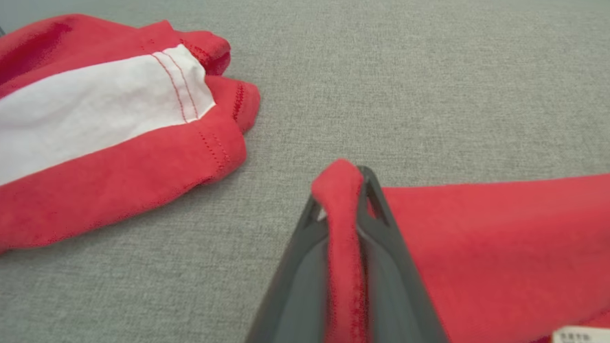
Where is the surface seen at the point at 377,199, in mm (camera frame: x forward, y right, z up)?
(87, 19, -7)

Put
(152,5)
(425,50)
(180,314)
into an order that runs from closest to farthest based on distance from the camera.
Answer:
(180,314)
(425,50)
(152,5)

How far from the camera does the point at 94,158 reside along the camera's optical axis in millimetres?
150

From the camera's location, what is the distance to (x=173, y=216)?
0.514 feet

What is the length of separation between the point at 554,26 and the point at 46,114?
33.2 cm

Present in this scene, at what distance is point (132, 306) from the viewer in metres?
0.136

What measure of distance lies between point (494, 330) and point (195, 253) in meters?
0.115

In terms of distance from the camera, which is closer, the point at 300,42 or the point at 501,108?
the point at 501,108

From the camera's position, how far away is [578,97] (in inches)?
7.17

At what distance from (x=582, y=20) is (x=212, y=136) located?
30.7cm

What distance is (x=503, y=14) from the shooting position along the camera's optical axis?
257 millimetres

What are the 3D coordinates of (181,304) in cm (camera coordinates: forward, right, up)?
(13.4, -4.8, -5.1)

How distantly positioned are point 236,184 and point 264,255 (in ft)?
0.129

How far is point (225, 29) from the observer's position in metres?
0.261

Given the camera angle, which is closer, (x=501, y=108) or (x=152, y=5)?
(x=501, y=108)

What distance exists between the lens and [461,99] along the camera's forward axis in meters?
0.188

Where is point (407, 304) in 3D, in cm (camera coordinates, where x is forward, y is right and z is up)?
(6.1, 1.9, -2.5)

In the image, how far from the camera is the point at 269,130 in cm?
18.4

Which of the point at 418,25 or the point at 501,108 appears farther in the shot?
the point at 418,25

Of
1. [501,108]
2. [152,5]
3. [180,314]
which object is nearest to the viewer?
[180,314]

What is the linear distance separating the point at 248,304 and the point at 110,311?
0.176 feet

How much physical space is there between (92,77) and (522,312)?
7.51 inches

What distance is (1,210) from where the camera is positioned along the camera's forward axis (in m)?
0.136
